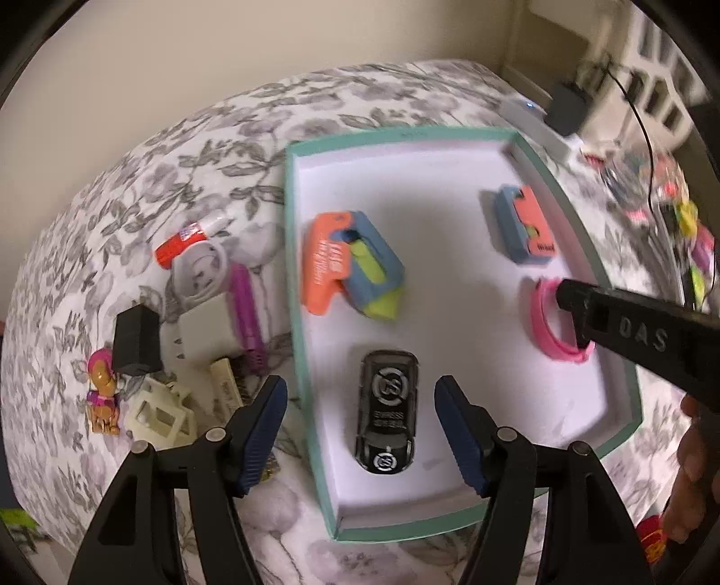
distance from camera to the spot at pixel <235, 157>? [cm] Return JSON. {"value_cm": 25.4}
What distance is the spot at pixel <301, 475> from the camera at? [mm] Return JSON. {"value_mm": 149}
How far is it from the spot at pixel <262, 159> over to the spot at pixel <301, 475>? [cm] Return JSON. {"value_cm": 28.8}
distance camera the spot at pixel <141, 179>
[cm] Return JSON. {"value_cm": 27.0}
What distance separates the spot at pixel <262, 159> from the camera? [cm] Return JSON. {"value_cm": 24.8}
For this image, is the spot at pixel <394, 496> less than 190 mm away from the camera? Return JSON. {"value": true}
